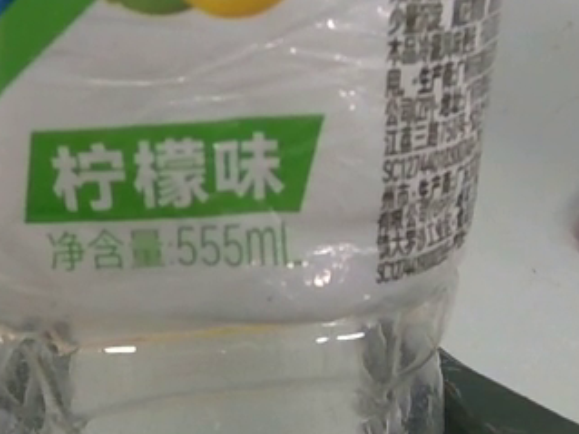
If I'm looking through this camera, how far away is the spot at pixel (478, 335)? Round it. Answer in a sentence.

It's 35 centimetres away.

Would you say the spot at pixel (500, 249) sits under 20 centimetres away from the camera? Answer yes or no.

No

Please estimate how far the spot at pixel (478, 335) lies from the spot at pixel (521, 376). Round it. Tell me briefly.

About 3 centimetres, straight-line.

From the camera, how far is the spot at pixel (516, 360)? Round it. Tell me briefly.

Estimated at 35 centimetres.

